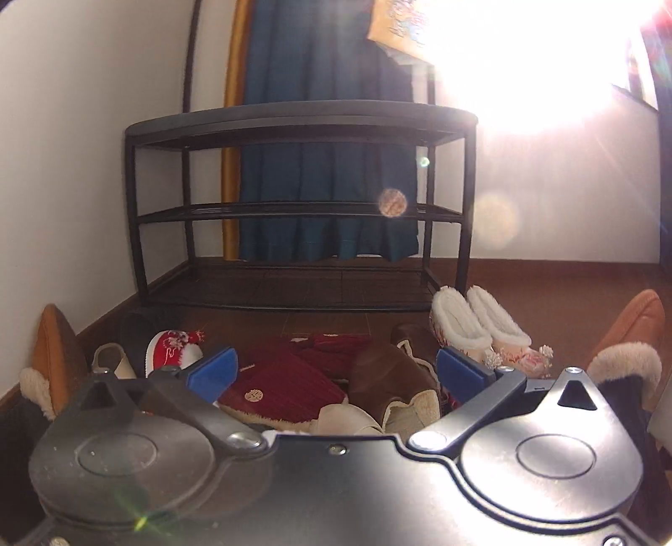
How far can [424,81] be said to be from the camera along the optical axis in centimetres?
86.5

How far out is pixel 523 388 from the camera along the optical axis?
0.08m

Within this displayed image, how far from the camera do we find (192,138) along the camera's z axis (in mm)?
680

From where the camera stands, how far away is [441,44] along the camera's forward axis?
27.55 inches

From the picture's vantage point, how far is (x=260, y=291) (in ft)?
2.74

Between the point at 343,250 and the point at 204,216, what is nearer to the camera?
the point at 204,216

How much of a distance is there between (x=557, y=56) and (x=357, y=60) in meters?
0.89

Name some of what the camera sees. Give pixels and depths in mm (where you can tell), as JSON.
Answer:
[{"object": "red embroidered shoe", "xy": [172, 348], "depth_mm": 440}, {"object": "shoe rack", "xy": [300, 206]}]

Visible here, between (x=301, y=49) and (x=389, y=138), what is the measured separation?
1.292ft

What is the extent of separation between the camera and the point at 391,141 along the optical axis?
855 millimetres

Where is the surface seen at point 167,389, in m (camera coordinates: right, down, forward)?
(-0.046, 0.031, 0.072)

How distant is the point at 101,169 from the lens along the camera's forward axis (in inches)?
20.34

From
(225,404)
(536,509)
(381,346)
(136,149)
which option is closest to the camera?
(536,509)

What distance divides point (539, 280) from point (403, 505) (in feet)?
4.18

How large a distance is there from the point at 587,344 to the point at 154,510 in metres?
0.87

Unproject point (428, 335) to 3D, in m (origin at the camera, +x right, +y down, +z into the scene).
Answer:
(0.178, 0.118, 0.595)

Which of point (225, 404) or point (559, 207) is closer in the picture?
point (225, 404)

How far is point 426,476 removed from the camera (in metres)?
0.05
